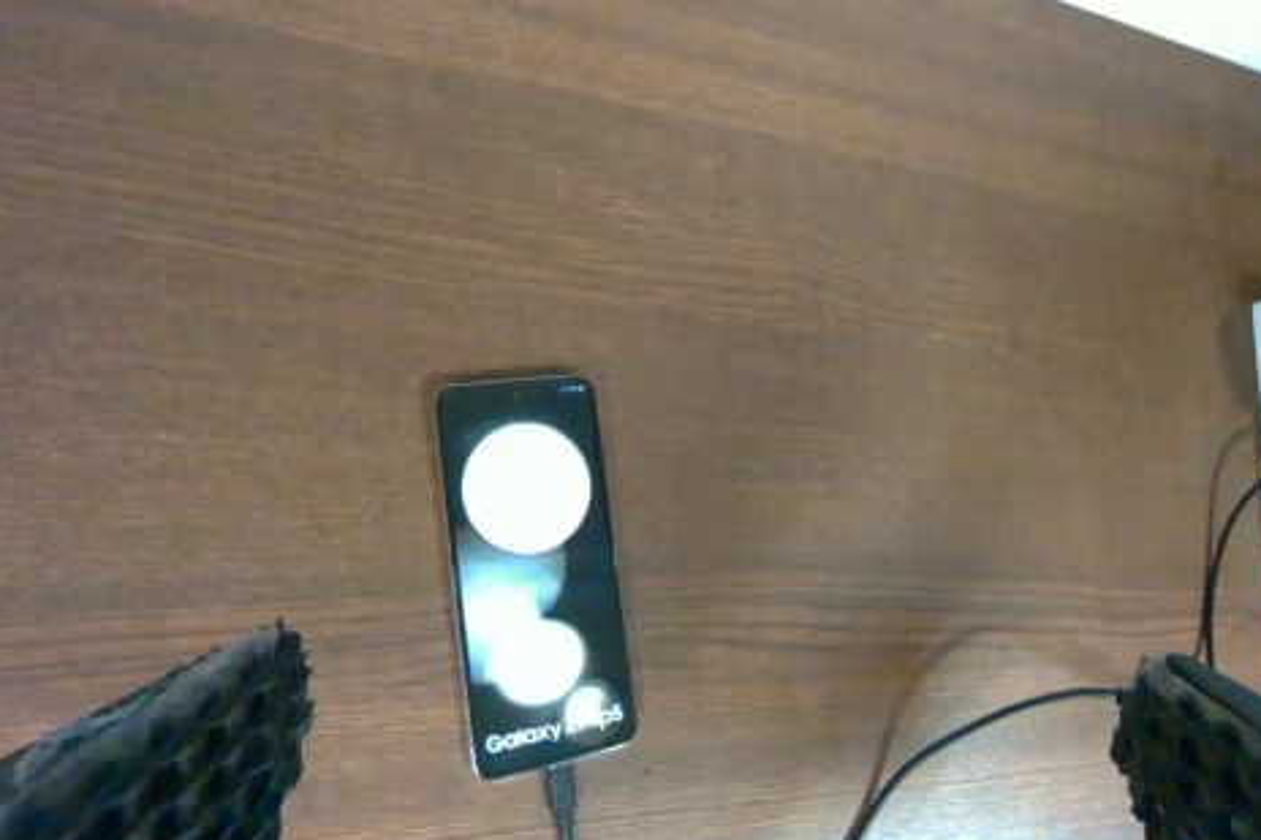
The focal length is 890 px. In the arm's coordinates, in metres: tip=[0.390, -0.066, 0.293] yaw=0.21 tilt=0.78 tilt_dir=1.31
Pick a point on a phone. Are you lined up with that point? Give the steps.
Phone: pixel (547, 675)
Spot straight below the gripper: (422, 609)
Gap right in the image ≈ 0.053 m
Gap up in the image ≈ -0.028 m
Image right, in the arm's axes = (cos(yaw), sin(yaw)) = (cos(0.21), sin(0.21)) = (0.978, 0.208)
Image up, in the arm's axes = (-sin(yaw), cos(yaw)) = (-0.208, 0.978)
Move = gap right × image right + gap up × image up = 0.053 × (0.978, 0.208) + (-0.028) × (-0.208, 0.978) = (0.058, -0.016) m
Target = tip + move = (0.390, -0.066) + (0.058, -0.016) = (0.448, -0.082) m
Distance to move = √(0.058² + (-0.016)²) = 0.060 m
Lined up (within 0.02 m)? 0.060 ≥ 0.02, so no
